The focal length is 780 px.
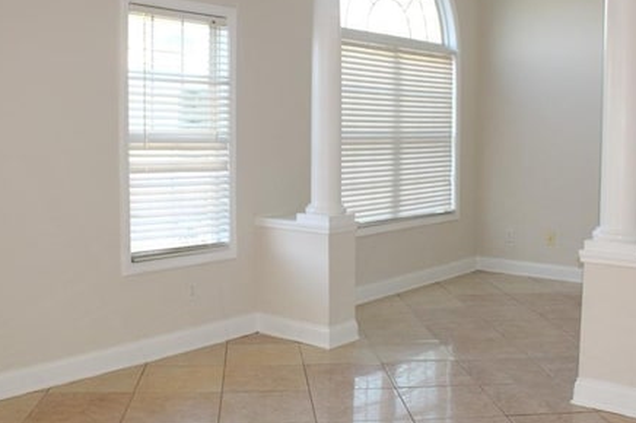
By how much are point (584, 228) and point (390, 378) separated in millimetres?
3148

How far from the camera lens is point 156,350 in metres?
4.72

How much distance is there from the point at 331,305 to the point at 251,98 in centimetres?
145

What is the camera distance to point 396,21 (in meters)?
6.43

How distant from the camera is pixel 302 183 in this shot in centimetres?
557

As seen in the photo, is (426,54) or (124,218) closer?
(124,218)

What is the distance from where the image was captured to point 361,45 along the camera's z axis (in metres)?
6.05

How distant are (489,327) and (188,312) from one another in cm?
205

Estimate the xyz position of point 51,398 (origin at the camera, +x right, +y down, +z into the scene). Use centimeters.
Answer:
(-135, 95, 402)

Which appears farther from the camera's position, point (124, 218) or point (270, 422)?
point (124, 218)

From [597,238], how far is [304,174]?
2296 millimetres

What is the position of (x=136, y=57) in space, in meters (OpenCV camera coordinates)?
(-1.05, -0.89, 4.48)

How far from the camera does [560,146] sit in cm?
683

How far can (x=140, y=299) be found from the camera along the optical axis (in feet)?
15.2

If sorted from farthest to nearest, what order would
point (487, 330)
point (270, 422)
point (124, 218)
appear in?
point (487, 330)
point (124, 218)
point (270, 422)

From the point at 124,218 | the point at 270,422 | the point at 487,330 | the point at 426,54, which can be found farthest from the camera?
the point at 426,54

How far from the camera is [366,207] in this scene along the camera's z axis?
6.24 metres

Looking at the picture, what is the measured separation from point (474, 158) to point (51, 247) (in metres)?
4.35

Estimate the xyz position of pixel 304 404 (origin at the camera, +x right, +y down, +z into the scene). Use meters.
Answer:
(-0.07, 0.96, 3.96)

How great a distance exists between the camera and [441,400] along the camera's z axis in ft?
13.3

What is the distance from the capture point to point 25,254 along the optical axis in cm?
405

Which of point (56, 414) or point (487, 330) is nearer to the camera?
point (56, 414)

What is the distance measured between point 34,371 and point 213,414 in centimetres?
103
